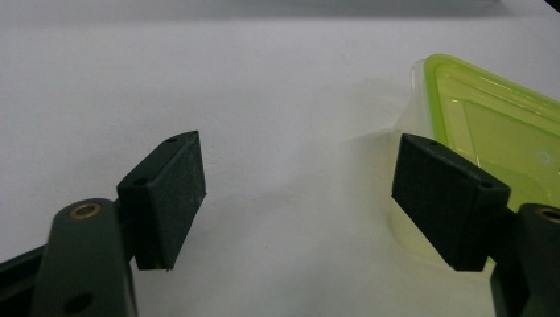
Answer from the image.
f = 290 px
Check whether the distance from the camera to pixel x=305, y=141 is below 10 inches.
Yep.
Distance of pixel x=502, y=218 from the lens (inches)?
Close to 2.9 inches.
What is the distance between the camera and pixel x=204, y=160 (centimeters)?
It's 13.5 centimeters away.
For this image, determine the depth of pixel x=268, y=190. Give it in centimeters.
Roughly 13.7 centimeters from the viewpoint.
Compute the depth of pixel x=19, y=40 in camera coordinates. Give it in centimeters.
Pixel x=19, y=40 sits about 13.7 centimeters away.
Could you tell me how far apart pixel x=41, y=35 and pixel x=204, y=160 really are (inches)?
Just about 4.1 inches.
